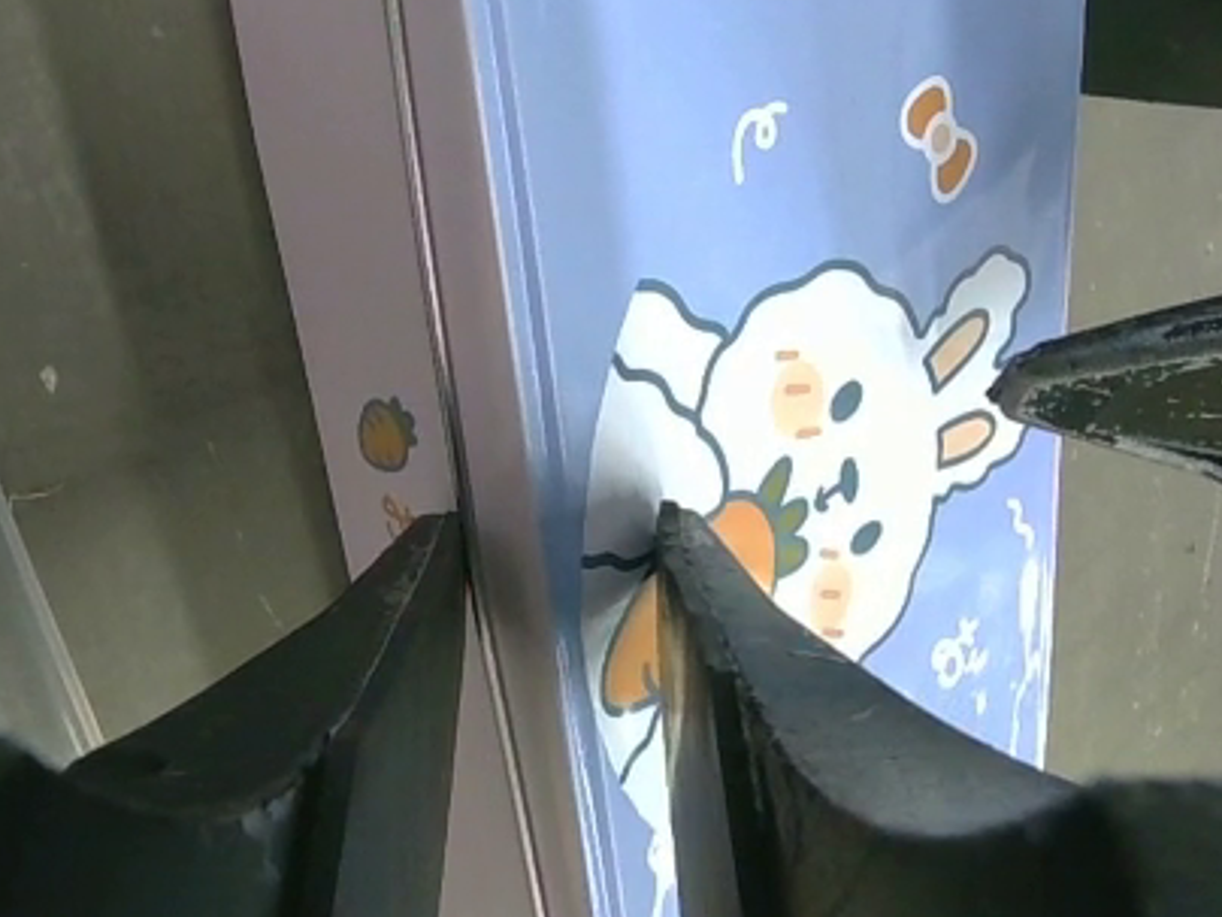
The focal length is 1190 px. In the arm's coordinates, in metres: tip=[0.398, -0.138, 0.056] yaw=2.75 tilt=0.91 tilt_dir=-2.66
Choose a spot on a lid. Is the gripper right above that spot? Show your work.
Lid: at (778, 37)
Going straight down, the gripper lands at: (555, 541)
Error right in the picture ≈ 0.026 m
Error up in the picture ≈ 0.062 m
Picture right, in the arm's axes = (cos(yaw), sin(yaw)) = (cos(2.75), sin(2.75)) = (-0.924, 0.382)
Picture up, in the arm's axes = (-sin(yaw), cos(yaw)) = (-0.382, -0.924)
Move = error right × picture right + error up × picture up = 0.026 × (-0.924, 0.382) + 0.062 × (-0.382, -0.924) = (-0.048, -0.047) m
New position = tip + move = (0.398, -0.138) + (-0.048, -0.047) = (0.350, -0.185) m
Length of the move = √((-0.048)² + (-0.047)²) = 0.067 m
Lined up (within 0.02 m)? 0.067 ≥ 0.02, so no
